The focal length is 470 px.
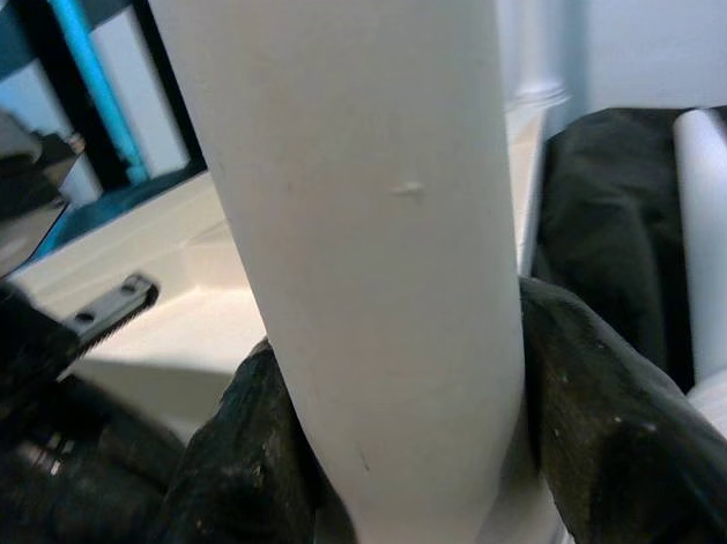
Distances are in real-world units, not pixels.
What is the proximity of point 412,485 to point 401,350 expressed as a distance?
0.02 metres

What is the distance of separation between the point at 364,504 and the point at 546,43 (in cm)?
65.5

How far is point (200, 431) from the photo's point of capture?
0.204 feet

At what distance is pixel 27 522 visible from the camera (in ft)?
0.35

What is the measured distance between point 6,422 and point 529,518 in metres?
0.12

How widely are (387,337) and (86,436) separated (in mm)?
102

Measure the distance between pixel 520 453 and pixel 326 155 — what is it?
0.05m

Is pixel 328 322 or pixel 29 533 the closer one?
pixel 328 322

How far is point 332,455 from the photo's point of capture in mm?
65

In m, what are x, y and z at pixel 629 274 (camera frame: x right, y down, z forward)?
(0.173, 0.002, 0.303)

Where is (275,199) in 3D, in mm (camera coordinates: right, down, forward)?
(-10, -8, 54)

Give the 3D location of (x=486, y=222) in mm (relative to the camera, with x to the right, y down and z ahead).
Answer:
(15, -6, 56)

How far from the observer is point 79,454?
11.4cm

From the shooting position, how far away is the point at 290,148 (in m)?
0.05

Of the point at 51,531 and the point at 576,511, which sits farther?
the point at 51,531

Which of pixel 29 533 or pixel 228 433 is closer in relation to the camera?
pixel 228 433

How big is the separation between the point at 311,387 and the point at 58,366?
0.321 feet

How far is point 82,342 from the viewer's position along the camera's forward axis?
130mm

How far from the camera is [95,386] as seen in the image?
0.13 meters

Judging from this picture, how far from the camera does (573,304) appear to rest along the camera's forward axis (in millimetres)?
69

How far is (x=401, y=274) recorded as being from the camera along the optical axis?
5.4cm
